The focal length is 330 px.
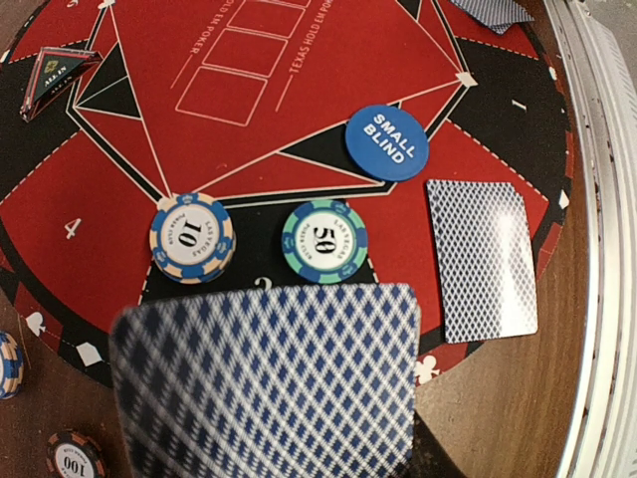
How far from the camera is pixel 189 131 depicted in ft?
0.55

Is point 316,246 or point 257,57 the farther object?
point 257,57

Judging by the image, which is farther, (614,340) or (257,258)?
(614,340)

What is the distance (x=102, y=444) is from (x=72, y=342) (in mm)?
57

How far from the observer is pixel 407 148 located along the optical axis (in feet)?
0.58

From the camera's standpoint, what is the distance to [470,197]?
178mm

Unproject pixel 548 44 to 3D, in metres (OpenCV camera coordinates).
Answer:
(0.213, -0.197, 0.233)

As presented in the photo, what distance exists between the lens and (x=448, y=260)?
0.17 m

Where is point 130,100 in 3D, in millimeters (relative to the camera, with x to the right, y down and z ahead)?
(-120, -90, 166)

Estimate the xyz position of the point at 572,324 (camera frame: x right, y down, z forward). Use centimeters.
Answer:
(16.1, 4.9, 17.6)

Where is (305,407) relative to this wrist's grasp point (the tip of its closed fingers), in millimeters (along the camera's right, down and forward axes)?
(-5, -26, -41)

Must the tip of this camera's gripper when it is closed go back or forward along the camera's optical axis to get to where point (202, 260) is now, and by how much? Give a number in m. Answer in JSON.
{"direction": "forward", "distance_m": 0.048}

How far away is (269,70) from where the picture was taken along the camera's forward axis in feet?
0.59

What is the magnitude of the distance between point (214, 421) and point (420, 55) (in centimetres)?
23.6

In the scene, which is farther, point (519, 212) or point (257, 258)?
point (519, 212)

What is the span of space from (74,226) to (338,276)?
146 millimetres

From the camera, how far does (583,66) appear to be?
0.773ft

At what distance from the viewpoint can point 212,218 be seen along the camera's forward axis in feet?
0.48

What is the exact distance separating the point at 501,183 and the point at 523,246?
40 millimetres

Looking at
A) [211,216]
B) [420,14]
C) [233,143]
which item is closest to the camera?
[211,216]

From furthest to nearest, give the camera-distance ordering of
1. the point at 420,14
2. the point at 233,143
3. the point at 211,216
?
the point at 420,14, the point at 233,143, the point at 211,216

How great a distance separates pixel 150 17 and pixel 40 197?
14.8 cm

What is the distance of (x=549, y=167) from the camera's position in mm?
195

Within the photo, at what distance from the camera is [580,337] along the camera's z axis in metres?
0.18

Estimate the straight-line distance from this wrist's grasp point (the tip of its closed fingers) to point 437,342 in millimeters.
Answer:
87

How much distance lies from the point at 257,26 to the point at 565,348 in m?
0.29

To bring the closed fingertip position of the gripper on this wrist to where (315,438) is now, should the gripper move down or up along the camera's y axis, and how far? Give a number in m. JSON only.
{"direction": "up", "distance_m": 0.020}
